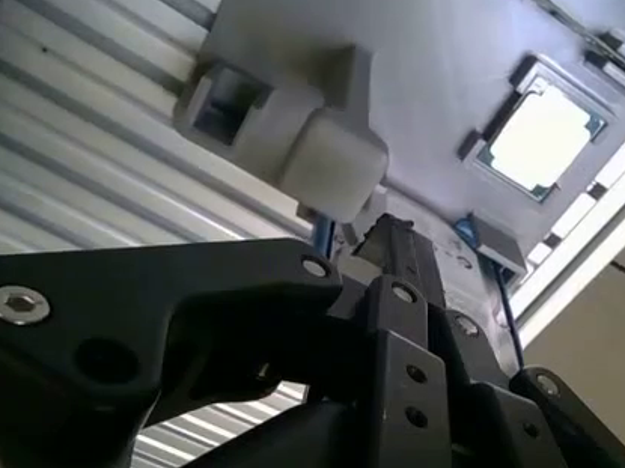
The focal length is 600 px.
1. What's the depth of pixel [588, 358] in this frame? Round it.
57 in
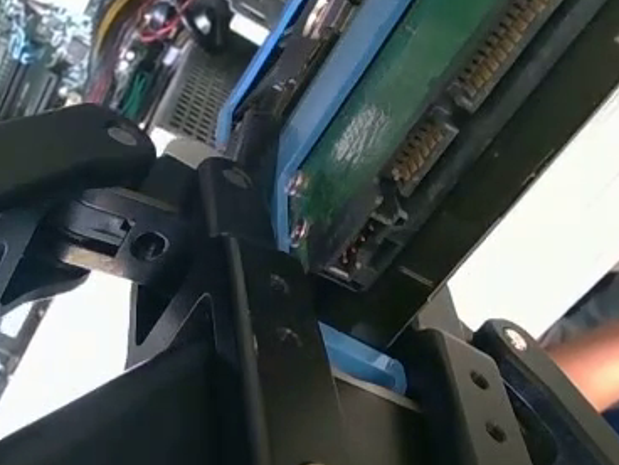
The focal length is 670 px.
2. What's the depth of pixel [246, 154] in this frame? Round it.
5 in
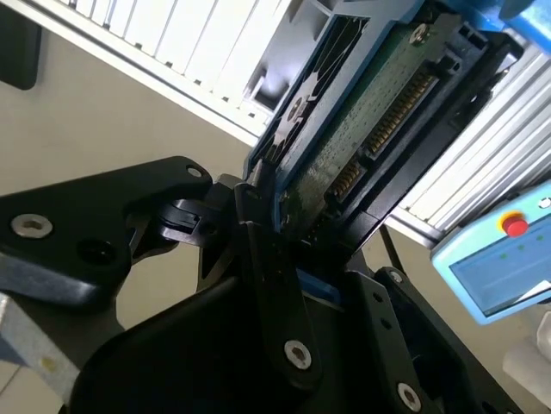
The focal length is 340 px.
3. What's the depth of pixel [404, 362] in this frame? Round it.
3 in
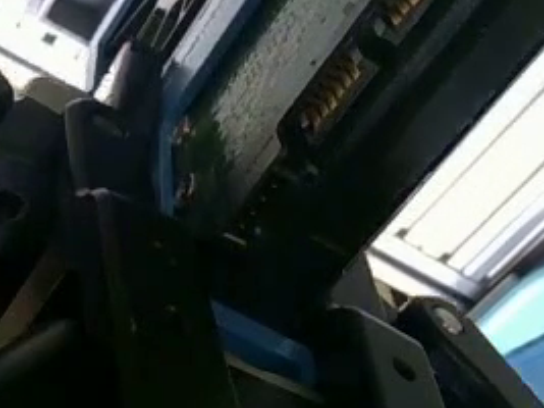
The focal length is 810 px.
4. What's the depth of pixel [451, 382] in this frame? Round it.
5 in
